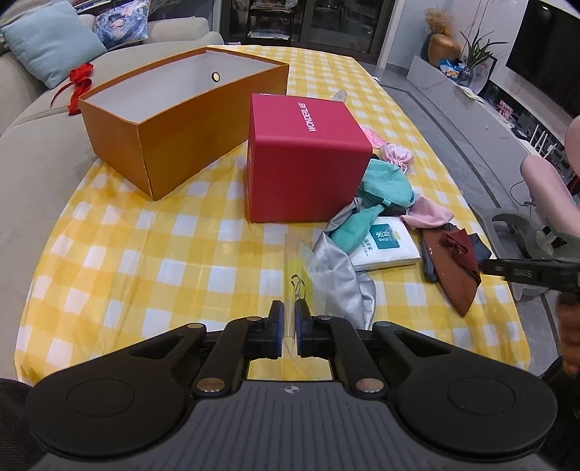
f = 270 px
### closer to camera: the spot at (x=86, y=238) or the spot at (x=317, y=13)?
spot at (x=86, y=238)

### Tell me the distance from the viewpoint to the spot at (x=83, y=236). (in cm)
26.9

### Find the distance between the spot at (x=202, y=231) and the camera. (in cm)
30.6

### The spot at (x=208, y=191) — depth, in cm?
34.3

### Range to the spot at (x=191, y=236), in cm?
29.9

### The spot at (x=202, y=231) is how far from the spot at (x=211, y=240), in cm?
1.8

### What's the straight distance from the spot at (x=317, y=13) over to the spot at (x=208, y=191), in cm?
282.1

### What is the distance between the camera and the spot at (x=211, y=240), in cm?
30.1

